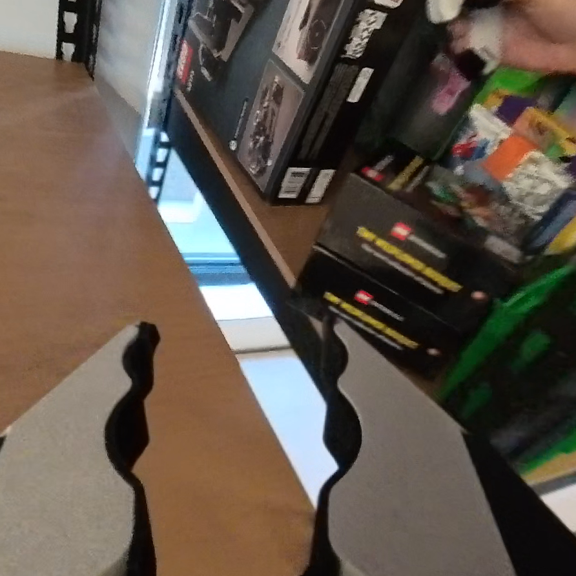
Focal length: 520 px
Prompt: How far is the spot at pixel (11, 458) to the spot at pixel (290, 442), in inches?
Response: approx 39.6 inches

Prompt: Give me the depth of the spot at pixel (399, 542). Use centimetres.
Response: Somewhere near 7.0 centimetres.

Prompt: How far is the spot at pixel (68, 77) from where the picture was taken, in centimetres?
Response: The spot at pixel (68, 77) sits about 58.9 centimetres away.

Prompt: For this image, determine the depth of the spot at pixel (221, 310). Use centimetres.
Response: Around 114.2 centimetres.

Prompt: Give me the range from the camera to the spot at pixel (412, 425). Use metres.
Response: Its depth is about 0.094 metres.

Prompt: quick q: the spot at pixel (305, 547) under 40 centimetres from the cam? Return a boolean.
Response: true

